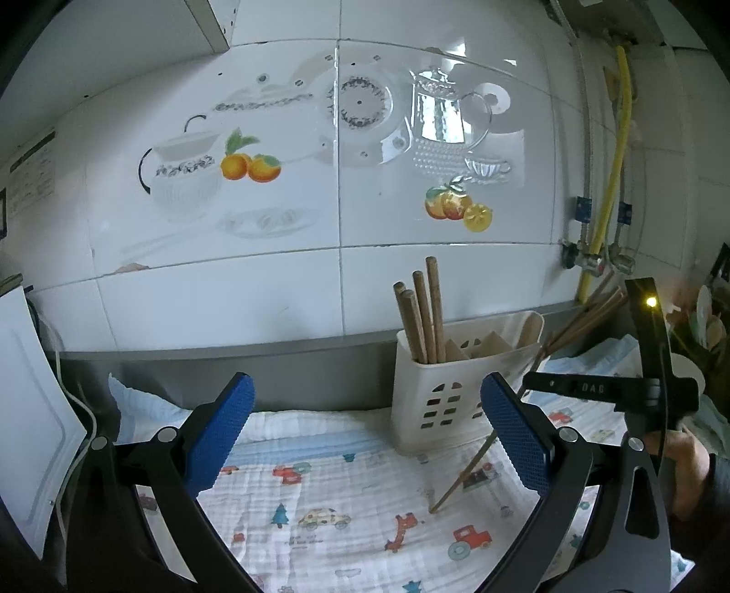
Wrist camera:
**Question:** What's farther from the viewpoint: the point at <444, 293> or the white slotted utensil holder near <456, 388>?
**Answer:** point at <444, 293>

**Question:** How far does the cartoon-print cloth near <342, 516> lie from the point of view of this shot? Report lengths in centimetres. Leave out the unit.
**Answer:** 21.4

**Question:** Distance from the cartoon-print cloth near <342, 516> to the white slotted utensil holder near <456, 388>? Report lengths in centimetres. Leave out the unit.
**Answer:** 17.4

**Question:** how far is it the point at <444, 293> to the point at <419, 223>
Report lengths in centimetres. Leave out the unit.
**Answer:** 9.9

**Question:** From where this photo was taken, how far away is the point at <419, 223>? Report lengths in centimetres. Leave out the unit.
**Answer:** 31.6

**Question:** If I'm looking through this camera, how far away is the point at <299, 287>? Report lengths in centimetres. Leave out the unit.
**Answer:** 31.0

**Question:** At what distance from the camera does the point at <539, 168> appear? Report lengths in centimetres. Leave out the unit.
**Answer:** 32.6

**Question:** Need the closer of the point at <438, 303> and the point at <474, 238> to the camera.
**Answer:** point at <438, 303>

